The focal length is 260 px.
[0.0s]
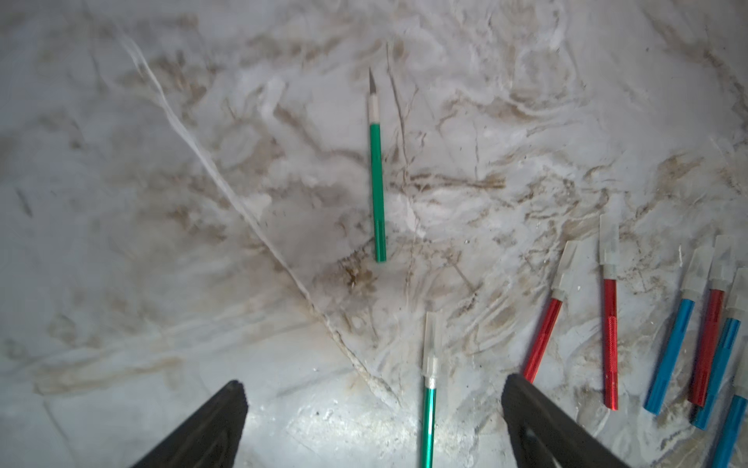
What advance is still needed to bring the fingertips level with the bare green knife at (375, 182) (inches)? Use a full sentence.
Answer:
The forward offset of the bare green knife at (375, 182) from the gripper's fingertips along the approach axis is 4.9 in.
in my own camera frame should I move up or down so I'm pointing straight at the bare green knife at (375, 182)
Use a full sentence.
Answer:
To face the bare green knife at (375, 182) head-on, the arm should shift in its camera frame up.
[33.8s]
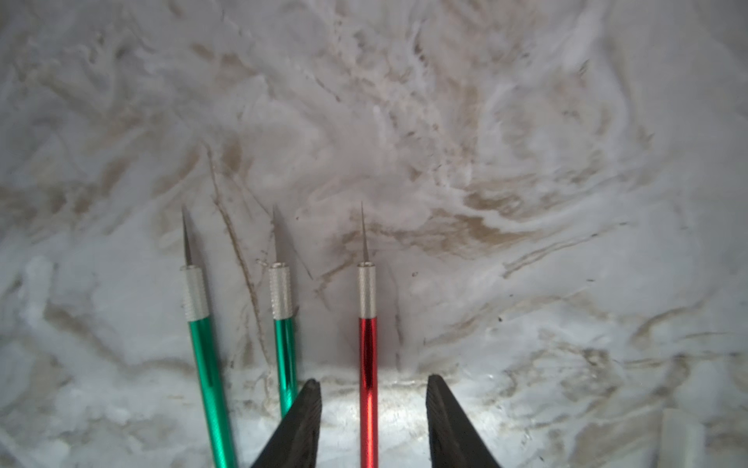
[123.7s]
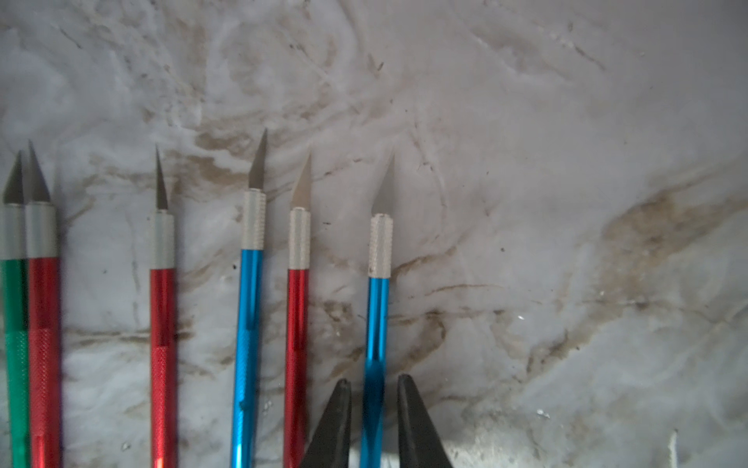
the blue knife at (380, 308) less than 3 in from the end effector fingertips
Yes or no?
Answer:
Yes
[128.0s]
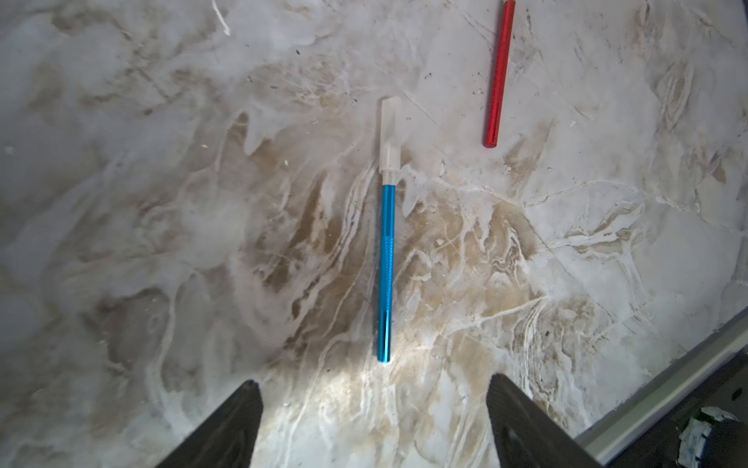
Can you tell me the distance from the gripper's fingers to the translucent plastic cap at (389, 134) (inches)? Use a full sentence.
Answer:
Distance from the claw tips to the translucent plastic cap at (389, 134) is estimated at 5.1 in.
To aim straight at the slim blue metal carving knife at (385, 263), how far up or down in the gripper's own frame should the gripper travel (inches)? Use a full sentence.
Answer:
Relative to where the jaws point in the wrist view, the slim blue metal carving knife at (385, 263) is 0.4 in up.
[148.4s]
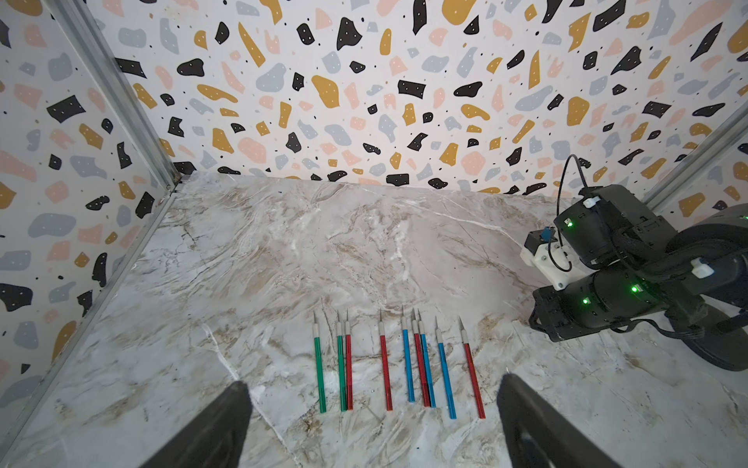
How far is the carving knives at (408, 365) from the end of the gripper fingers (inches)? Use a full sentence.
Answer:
The carving knives at (408, 365) are located 12.3 in from the end effector's fingertips.
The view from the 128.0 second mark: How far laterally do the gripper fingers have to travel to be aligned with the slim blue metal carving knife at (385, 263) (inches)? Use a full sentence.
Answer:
The arm's lateral step to align the jaws with the slim blue metal carving knife at (385, 263) is 0.4 in right.
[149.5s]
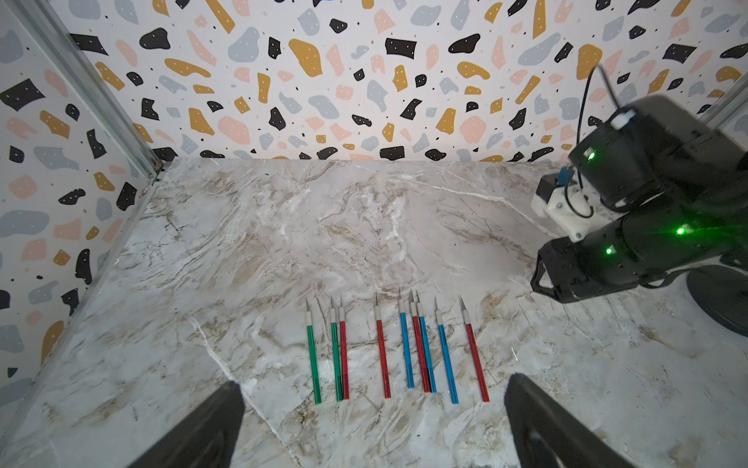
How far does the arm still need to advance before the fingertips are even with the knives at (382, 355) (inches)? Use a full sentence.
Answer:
The approach depth from the fingertips to the knives at (382, 355) is about 7.6 in.
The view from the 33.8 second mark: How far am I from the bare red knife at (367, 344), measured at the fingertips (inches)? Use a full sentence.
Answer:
The distance from the fingertips to the bare red knife at (367, 344) is 0.7 in.
